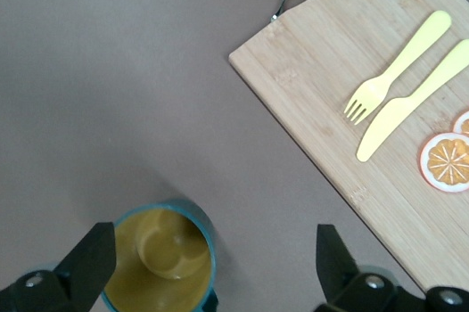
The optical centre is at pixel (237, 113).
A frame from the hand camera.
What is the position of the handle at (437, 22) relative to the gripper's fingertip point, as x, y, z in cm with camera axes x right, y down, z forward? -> 21.8, -15.6, 19.1
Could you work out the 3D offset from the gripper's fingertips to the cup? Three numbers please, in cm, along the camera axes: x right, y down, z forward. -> -5.9, 9.2, 15.2
